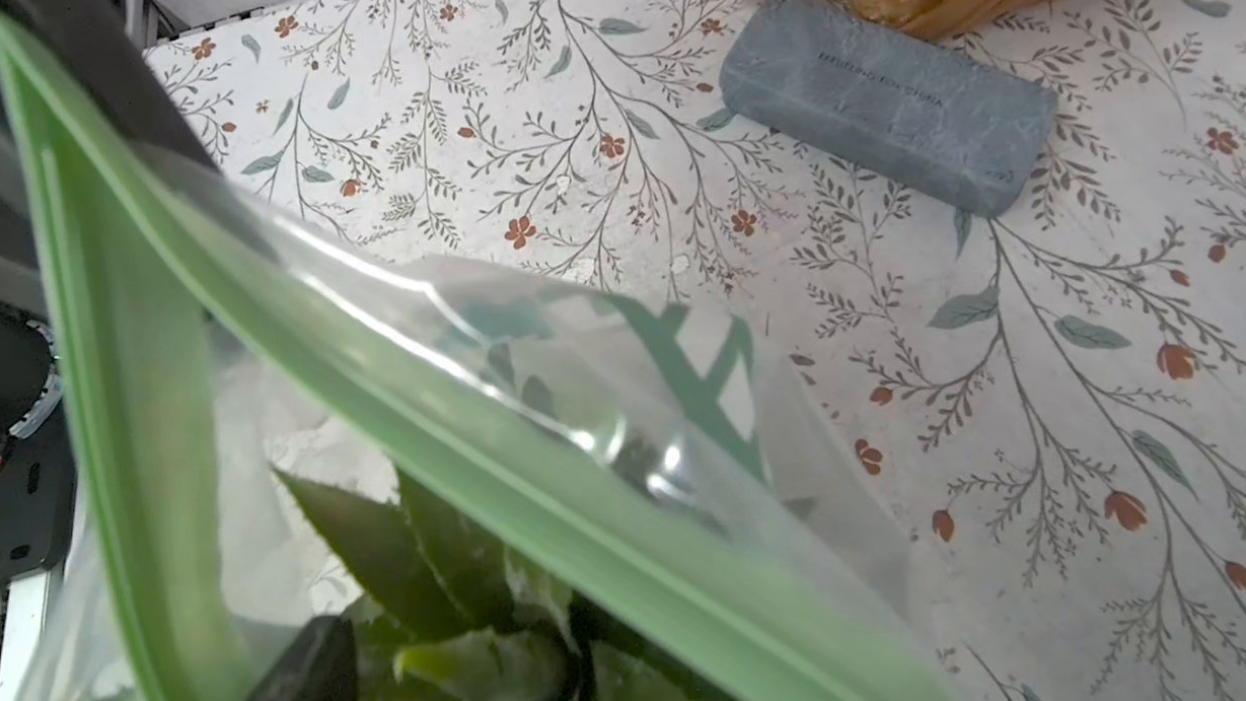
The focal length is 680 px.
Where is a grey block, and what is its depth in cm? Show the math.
Position in the image: (877, 96)
Edges: (860, 164), (911, 36)
Size in pixels = sqrt((911 - 860)^2 + (164 - 36)^2) = 138 px
Actual size ≈ 7.2 cm
Depth = focal length * actual size / size in pixels = 680 * 7.2 / 138 = 35.5 cm
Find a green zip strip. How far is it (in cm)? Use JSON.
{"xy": [829, 680], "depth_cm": 6.9}
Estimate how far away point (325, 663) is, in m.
0.09
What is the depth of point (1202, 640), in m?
0.27
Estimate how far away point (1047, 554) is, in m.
0.29
